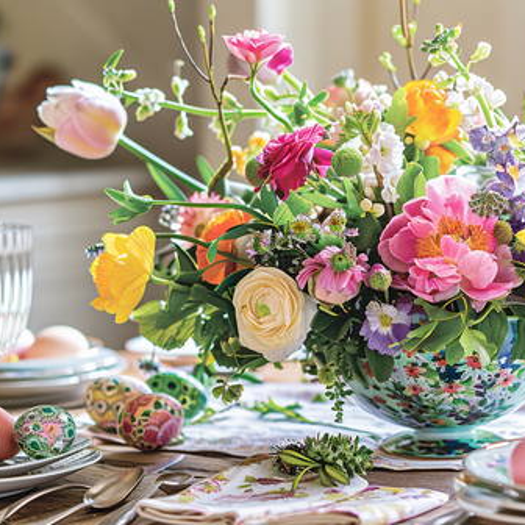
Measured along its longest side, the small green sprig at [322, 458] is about eight centimetres.
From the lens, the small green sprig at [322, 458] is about one hundred thirteen centimetres away.
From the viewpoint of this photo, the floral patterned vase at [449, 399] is one hundred twenty-one centimetres away.
